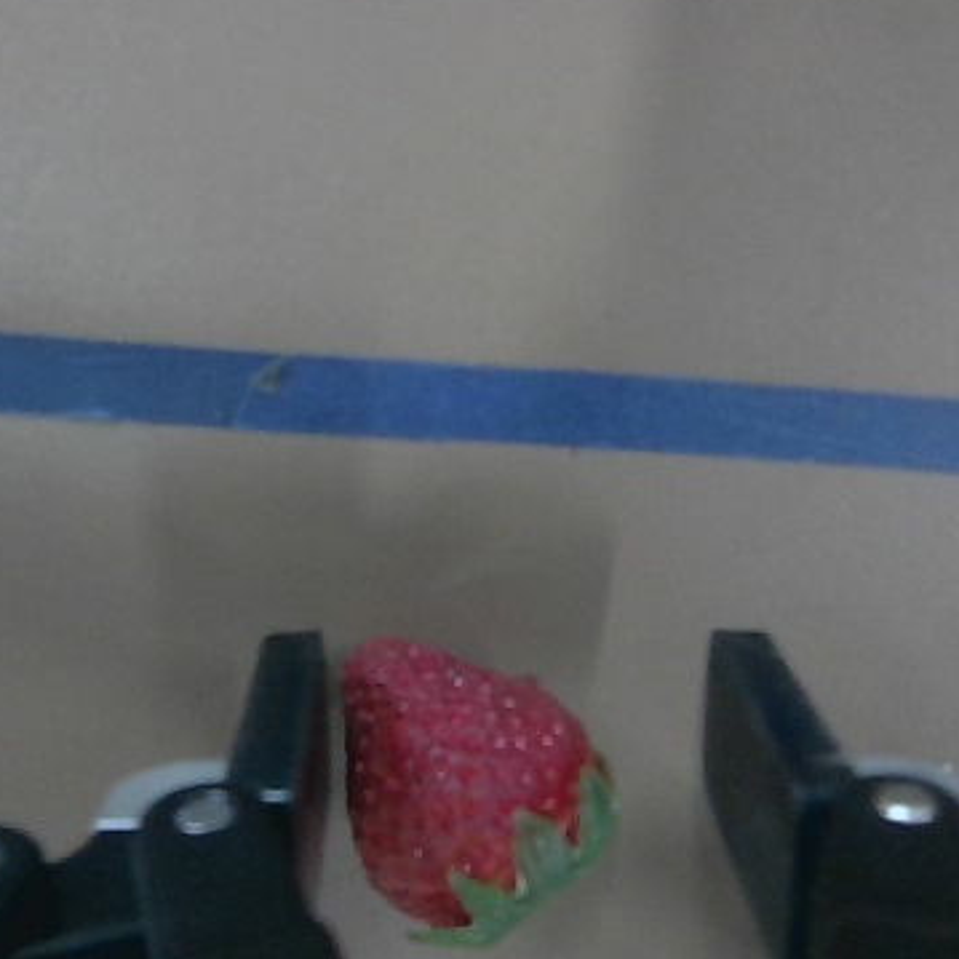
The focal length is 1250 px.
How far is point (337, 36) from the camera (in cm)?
13.6
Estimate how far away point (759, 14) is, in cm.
14.0
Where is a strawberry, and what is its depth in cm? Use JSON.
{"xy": [482, 810], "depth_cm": 13.6}
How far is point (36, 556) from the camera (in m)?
0.151
